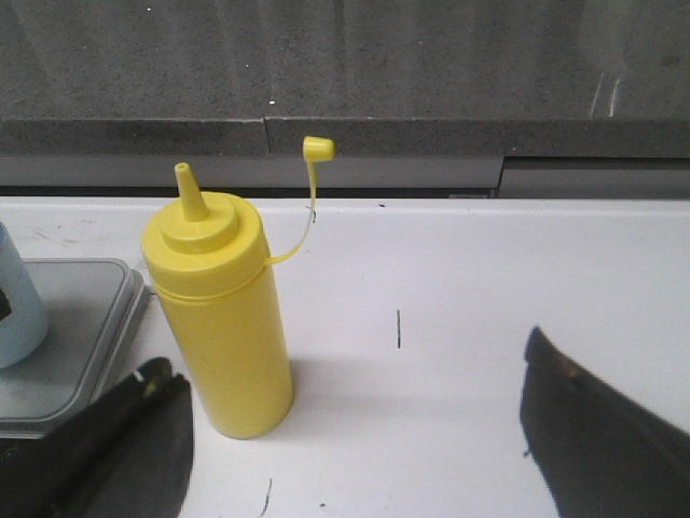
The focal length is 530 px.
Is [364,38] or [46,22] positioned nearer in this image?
[364,38]

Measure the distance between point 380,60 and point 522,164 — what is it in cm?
18.5

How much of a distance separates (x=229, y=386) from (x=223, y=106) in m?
0.290

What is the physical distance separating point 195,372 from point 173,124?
26.6 centimetres

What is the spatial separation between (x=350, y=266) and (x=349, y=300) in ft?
0.134

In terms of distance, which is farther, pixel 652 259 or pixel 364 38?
pixel 364 38

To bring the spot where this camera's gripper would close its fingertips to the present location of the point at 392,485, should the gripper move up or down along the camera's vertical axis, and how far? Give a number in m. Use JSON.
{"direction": "down", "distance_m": 0.116}

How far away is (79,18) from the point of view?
2.241 ft

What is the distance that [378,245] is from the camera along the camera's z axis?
1.618 ft

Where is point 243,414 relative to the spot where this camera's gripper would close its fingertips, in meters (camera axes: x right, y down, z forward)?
(-0.065, 0.074, 0.221)

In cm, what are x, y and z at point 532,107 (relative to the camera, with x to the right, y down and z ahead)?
(17.3, -12.6, 48.5)

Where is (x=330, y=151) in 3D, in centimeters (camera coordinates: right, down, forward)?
(-0.5, -3.8, 21.4)

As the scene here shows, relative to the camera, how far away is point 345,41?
60.9cm

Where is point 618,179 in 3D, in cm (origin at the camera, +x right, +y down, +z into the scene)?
(26.9, -6.5, 52.2)

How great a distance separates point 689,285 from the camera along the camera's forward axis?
44.3 centimetres

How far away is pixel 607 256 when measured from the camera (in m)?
0.472

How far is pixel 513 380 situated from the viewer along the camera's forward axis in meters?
0.385

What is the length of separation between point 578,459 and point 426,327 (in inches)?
13.18

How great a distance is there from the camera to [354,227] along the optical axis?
0.513 metres

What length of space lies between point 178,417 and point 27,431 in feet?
0.974

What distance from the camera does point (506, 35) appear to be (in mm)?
610

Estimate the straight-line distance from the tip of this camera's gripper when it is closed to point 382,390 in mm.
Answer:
276

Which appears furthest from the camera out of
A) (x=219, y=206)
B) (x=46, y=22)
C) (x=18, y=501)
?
(x=46, y=22)

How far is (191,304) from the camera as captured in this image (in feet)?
0.859

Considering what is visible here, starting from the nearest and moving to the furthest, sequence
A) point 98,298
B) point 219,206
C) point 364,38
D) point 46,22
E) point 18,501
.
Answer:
1. point 18,501
2. point 219,206
3. point 98,298
4. point 364,38
5. point 46,22

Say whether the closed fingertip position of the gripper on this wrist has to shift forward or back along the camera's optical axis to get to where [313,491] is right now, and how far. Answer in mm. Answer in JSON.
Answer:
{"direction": "forward", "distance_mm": 215}

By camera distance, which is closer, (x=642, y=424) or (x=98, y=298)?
(x=642, y=424)
